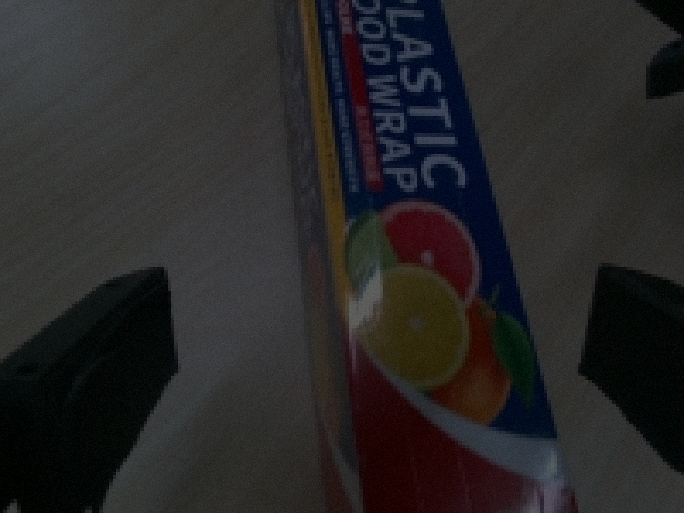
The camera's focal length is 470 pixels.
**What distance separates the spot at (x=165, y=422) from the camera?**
146 mm

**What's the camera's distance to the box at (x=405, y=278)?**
115 mm

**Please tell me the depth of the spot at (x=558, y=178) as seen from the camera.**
213 mm

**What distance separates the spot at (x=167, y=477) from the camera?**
141 mm

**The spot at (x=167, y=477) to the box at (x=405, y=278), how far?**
97 mm

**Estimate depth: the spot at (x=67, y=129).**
176 mm

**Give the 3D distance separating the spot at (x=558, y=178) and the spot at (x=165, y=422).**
191 mm

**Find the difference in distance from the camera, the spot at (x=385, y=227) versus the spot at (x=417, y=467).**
20 mm

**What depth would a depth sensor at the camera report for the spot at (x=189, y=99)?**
192 mm

